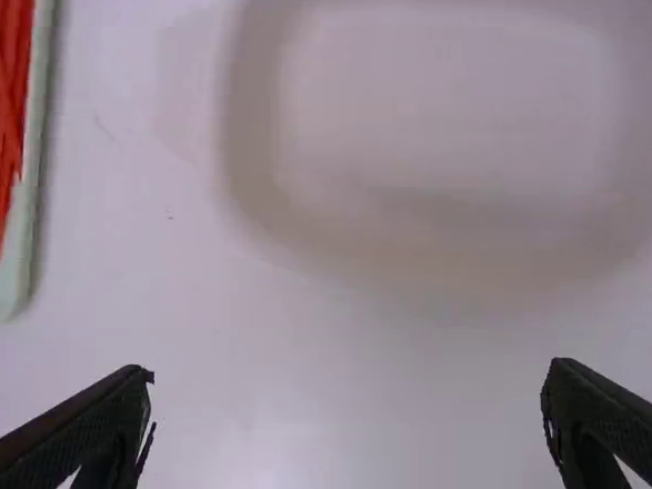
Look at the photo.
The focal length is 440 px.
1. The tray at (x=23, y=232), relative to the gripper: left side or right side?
left
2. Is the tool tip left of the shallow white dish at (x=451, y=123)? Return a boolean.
true
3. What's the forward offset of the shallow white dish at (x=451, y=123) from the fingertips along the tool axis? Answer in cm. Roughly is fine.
14 centimeters
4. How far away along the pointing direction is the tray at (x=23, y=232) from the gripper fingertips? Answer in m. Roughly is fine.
0.15 meters
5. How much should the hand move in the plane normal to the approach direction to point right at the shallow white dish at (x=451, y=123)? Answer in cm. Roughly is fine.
right by 5 centimeters, up by 3 centimeters
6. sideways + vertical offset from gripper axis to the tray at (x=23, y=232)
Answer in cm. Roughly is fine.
left by 19 centimeters, down by 4 centimeters
